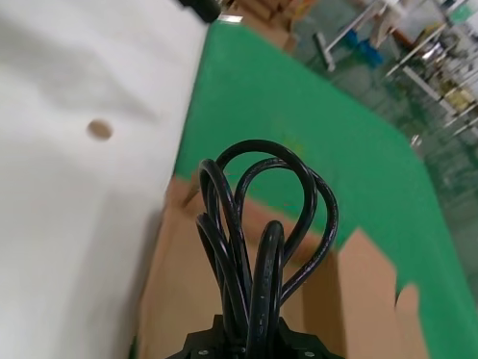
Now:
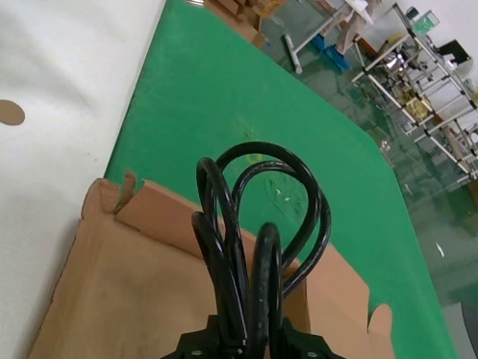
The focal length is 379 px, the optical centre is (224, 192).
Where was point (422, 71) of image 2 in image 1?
[462, 60]
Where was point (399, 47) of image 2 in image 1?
[437, 37]
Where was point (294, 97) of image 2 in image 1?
[326, 101]
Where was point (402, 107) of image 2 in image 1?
[440, 99]
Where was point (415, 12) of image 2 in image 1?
[453, 1]
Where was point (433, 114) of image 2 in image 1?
[474, 104]
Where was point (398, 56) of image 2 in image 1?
[436, 46]
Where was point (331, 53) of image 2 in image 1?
[364, 47]
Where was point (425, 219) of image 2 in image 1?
[468, 213]
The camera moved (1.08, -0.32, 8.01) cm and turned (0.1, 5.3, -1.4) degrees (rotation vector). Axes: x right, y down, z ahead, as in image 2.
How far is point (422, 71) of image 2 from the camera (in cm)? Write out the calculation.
Match in image 1: (462, 60)
Lens distortion: small
Without the rotation = (462, 60) rotated by (-0.1, -5.3, 1.4) degrees = (418, 73)
Parallax in x = 418 − 422 = -4 px, too small to triangulate
Depth ≈ 397.6 cm
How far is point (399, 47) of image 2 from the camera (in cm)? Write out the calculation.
Match in image 1: (437, 37)
Lens distortion: small
Without the rotation = (437, 37) rotated by (-0.1, -5.3, 1.4) degrees = (396, 49)
Parallax in x = 396 − 399 = -3 px, too small to triangulate
Depth ≈ 406.9 cm
